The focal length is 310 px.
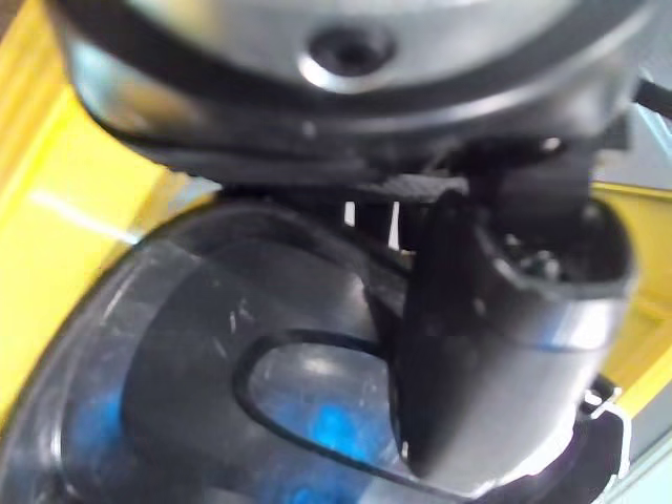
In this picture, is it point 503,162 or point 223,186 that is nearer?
point 503,162

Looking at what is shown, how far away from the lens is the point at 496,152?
4.8 cm

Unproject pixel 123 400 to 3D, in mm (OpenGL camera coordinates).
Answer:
(-69, -40, -95)

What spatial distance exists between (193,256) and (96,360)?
3.9 centimetres

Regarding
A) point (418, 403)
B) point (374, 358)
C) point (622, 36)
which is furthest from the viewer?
point (374, 358)

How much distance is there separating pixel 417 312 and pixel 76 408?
9.8 cm

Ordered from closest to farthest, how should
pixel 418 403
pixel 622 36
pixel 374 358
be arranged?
pixel 622 36 → pixel 418 403 → pixel 374 358

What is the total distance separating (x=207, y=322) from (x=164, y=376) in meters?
0.02

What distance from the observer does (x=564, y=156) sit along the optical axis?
4.7cm

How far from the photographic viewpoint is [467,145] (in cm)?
4.7

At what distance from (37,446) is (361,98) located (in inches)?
4.53

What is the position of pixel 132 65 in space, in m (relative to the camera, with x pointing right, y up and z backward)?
(-0.031, 0.029, -0.044)

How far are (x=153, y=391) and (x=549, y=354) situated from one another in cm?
10.4

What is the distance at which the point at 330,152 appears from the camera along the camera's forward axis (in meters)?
0.05

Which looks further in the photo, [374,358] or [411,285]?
[374,358]

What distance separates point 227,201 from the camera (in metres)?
0.08

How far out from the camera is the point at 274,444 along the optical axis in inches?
3.89

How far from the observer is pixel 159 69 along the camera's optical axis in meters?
0.04

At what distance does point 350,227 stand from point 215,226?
36 millimetres

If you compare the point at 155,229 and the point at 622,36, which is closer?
the point at 622,36

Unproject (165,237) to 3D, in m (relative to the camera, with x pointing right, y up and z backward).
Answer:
(-0.048, 0.008, -0.082)

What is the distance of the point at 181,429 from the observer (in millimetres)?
96

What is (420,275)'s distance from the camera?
2.43 inches
